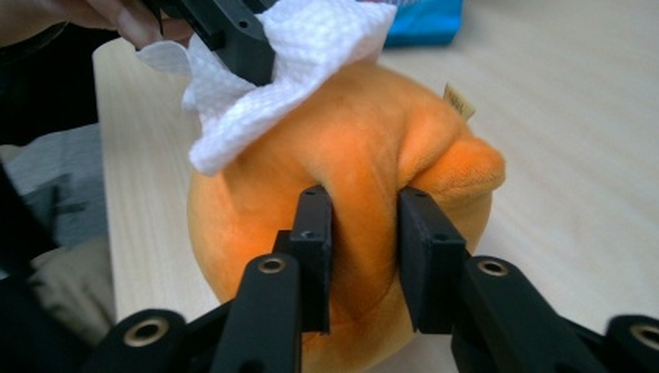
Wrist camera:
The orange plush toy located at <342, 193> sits 0.091 m from the camera.
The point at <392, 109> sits 0.104 m from the camera.
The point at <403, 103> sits 0.104 m from the camera.
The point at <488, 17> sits 0.339 m from the camera.
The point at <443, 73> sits 0.291 m from the camera.
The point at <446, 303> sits 0.074 m from the camera.
